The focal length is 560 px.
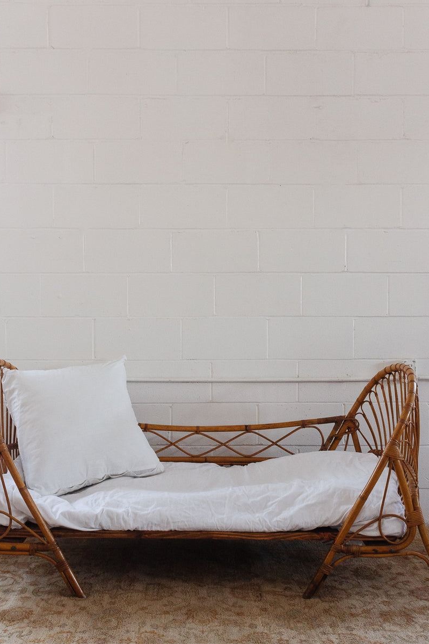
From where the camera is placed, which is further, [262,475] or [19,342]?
[19,342]

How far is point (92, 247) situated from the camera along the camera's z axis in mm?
2665

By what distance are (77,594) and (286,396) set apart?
1.29 meters

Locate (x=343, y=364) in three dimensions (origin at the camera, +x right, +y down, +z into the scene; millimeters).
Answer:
(615, 204, 2698)

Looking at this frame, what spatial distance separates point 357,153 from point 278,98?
0.45 meters

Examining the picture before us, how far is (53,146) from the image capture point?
267 cm

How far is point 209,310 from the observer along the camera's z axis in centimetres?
267

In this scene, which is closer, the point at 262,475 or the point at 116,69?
the point at 262,475

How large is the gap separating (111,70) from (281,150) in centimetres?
88

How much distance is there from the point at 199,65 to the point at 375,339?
153cm

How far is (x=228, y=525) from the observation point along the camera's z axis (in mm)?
1844

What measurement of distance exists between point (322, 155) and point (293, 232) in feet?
1.26

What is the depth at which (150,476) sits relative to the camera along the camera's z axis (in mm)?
2186

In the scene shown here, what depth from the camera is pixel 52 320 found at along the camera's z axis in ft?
8.71

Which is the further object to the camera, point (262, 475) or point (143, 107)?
point (143, 107)

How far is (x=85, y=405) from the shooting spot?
7.08 ft

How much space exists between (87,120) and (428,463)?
2.29m

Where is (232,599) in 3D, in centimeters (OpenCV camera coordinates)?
(6, 94, 187)

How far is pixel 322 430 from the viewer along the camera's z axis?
2672 mm

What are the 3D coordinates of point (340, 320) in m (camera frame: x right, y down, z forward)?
(0.60, 0.00, 2.70)

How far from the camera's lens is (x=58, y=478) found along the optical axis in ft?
6.55
